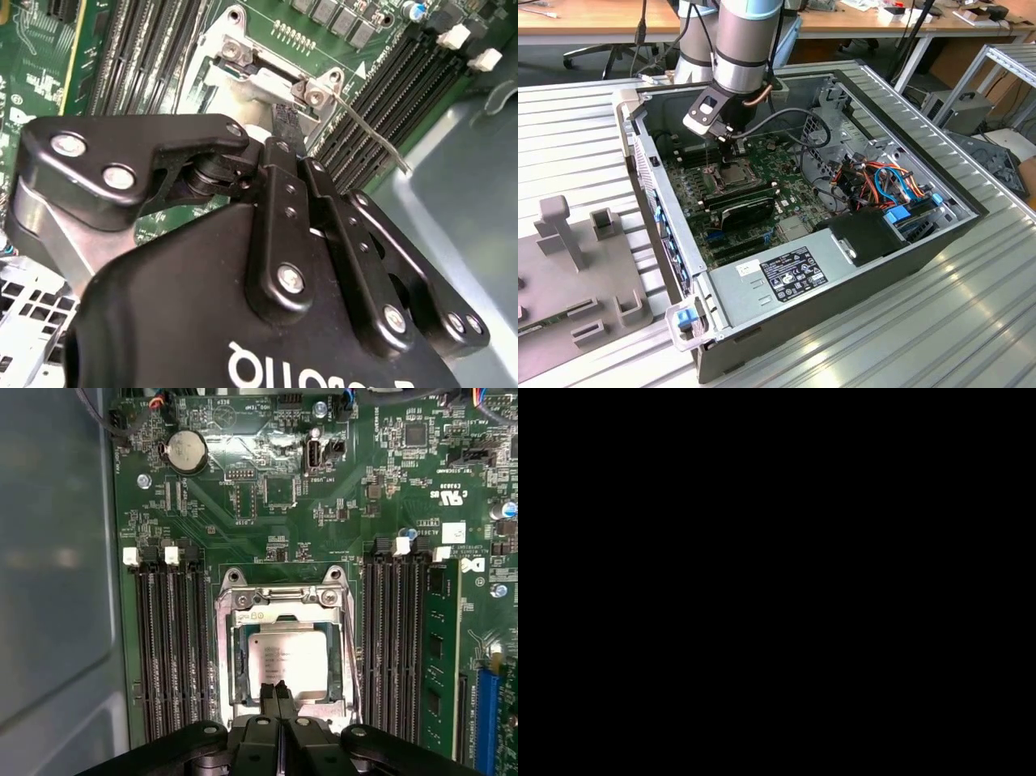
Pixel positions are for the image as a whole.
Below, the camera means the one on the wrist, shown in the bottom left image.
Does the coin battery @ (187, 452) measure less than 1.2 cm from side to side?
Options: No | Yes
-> No
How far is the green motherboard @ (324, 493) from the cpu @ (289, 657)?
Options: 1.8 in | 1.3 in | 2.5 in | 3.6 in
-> 3.6 in
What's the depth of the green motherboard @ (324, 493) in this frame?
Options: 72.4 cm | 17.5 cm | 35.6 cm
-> 17.5 cm
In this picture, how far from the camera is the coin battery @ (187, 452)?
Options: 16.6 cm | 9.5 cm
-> 16.6 cm
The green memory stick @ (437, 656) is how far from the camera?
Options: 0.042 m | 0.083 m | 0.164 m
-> 0.164 m
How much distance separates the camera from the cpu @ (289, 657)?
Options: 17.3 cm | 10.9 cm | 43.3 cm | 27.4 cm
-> 17.3 cm
